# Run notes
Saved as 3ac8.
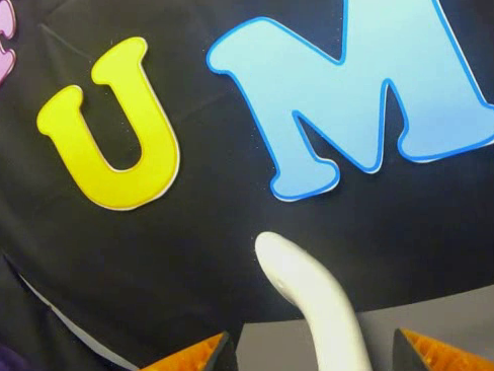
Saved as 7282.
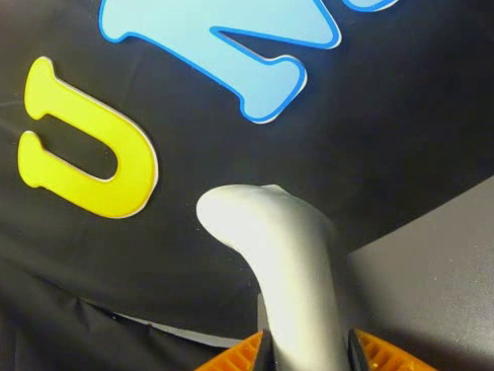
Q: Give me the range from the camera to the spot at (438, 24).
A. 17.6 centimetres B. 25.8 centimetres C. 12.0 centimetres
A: B. 25.8 centimetres
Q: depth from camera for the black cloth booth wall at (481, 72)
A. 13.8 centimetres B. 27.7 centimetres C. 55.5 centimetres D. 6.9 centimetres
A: B. 27.7 centimetres
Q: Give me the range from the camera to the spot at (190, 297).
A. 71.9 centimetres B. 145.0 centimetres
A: A. 71.9 centimetres
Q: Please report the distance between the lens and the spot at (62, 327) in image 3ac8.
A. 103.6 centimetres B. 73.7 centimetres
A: B. 73.7 centimetres
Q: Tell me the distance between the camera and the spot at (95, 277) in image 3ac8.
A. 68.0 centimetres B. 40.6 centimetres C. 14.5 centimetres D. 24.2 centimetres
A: A. 68.0 centimetres
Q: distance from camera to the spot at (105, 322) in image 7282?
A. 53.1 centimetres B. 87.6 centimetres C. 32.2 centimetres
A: B. 87.6 centimetres
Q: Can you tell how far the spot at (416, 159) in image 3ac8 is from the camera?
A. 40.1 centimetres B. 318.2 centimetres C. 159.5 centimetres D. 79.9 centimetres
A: A. 40.1 centimetres
